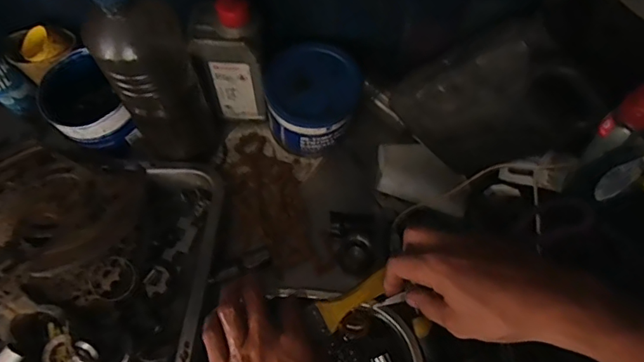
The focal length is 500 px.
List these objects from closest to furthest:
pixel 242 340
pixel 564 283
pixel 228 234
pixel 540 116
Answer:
pixel 564 283, pixel 242 340, pixel 540 116, pixel 228 234

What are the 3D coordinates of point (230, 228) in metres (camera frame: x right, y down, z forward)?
(-0.105, 0.054, 0.567)

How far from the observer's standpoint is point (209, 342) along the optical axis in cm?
42.0

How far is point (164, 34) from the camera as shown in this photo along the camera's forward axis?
16.40 inches

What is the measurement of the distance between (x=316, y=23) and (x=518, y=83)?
226mm

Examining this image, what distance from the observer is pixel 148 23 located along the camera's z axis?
400 mm

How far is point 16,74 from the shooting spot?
56.9cm

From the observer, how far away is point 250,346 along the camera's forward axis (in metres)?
0.41

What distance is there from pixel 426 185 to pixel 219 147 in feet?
0.82

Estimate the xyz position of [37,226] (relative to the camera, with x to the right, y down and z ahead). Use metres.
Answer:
(-0.276, 0.044, 0.482)

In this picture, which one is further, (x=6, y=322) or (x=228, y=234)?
(x=228, y=234)

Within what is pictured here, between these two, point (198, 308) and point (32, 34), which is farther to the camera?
point (32, 34)

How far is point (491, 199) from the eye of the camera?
576 mm

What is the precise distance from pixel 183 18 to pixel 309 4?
0.13 metres

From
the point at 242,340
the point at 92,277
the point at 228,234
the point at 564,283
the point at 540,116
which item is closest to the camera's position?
the point at 564,283

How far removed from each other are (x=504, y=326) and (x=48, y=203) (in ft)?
1.45

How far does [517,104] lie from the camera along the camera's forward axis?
1.496ft

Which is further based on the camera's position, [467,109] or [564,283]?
[467,109]

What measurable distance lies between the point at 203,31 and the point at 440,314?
13.29 inches

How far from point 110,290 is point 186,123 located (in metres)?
0.19

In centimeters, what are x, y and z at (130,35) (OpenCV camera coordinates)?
(-15.0, -11.5, 39.1)

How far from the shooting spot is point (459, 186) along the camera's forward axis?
591 mm

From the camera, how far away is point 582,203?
1.382 ft
